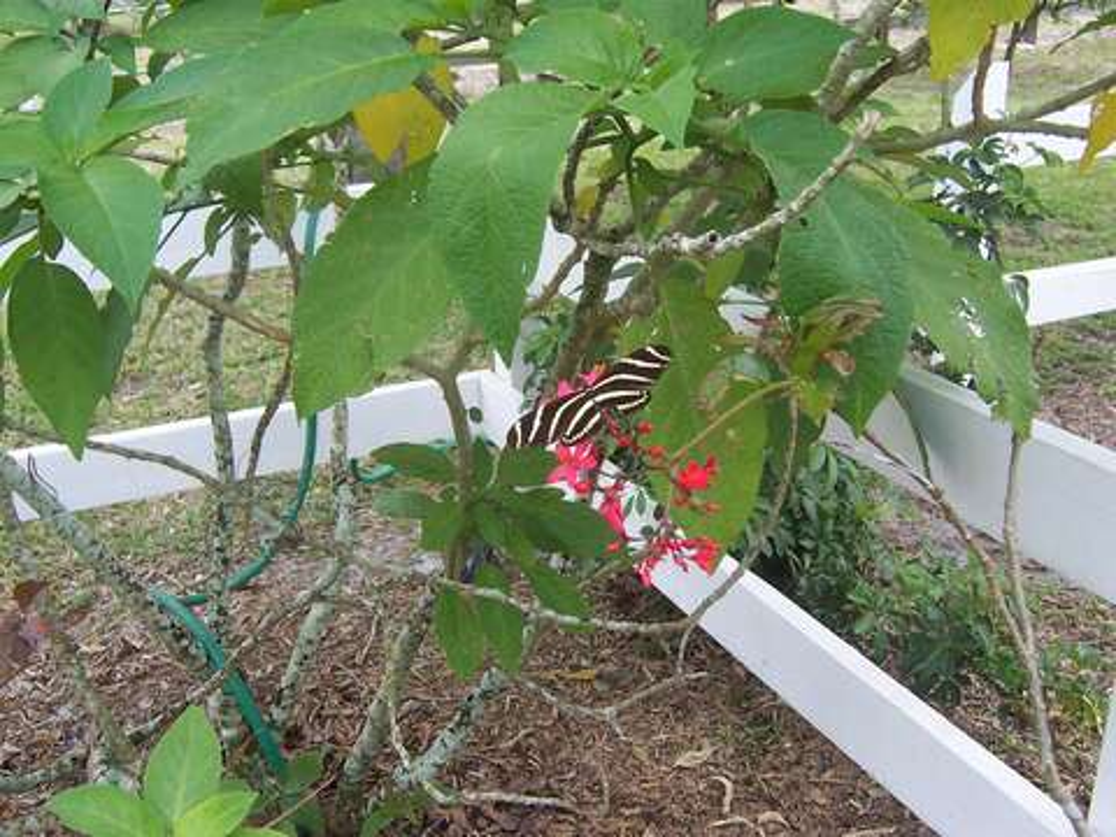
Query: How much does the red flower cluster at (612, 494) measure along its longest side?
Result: close to 6 inches
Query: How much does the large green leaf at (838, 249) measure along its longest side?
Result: close to 6 inches
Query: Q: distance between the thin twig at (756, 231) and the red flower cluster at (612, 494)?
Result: Roughly 9 inches in a straight line.
